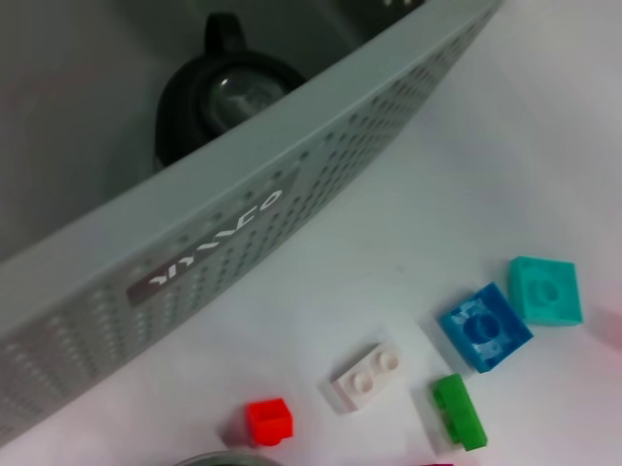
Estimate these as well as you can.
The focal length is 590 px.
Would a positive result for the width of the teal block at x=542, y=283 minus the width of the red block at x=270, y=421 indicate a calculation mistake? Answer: no
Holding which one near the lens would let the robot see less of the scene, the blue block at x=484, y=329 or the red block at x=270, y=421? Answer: the blue block
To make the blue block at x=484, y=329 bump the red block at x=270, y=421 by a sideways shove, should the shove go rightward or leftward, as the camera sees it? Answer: leftward
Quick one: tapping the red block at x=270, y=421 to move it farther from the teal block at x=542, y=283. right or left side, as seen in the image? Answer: right
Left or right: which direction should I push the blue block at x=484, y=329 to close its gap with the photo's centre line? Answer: left
